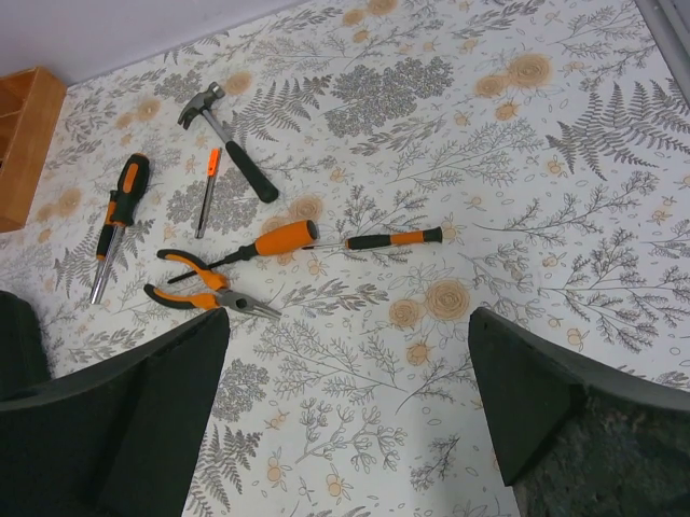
Gripper needs clearance from the pliers at (240, 302). Right or left? Right.
camera frame: the location of the pliers at (240, 302) relative to the orange-handled screwdriver at (295, 236), as left/right, up/down, forward/back distances? I need it in centimetres. Left by 5.8 cm, down by 6.7 cm, forward by 1.1 cm.
